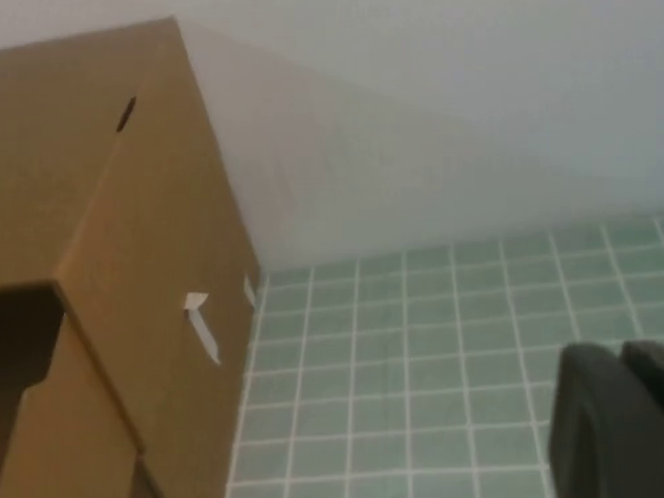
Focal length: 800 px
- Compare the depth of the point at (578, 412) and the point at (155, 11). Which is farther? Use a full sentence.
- Comparing how far the point at (578, 412) and the point at (155, 11) are from the camera, the farther is the point at (155, 11).
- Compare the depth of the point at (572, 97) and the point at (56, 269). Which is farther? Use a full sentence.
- Comparing how far the point at (572, 97) and the point at (56, 269) are from the camera, the farther is the point at (572, 97).
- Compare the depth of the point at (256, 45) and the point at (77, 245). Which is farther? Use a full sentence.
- Comparing how far the point at (256, 45) and the point at (77, 245) are from the camera, the farther is the point at (256, 45).
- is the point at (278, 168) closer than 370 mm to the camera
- no
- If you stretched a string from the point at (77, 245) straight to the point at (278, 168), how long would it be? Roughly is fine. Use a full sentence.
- The Euclidean distance from the point at (77, 245) to the point at (278, 168) measures 365 mm.
